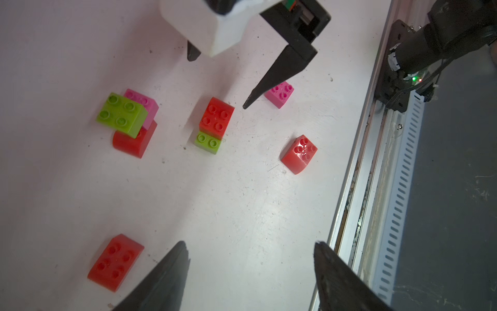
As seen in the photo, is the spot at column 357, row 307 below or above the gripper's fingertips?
Below.
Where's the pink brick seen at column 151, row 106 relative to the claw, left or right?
Left.
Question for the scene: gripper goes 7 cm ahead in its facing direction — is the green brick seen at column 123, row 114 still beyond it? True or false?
True.
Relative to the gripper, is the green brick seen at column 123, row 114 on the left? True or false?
True.
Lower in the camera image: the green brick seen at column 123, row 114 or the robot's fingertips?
The robot's fingertips.
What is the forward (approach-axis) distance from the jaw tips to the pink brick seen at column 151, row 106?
0.138 m.
